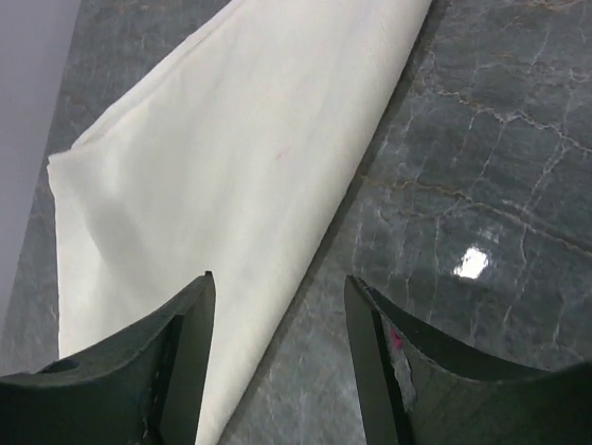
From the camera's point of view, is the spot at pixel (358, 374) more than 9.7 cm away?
yes

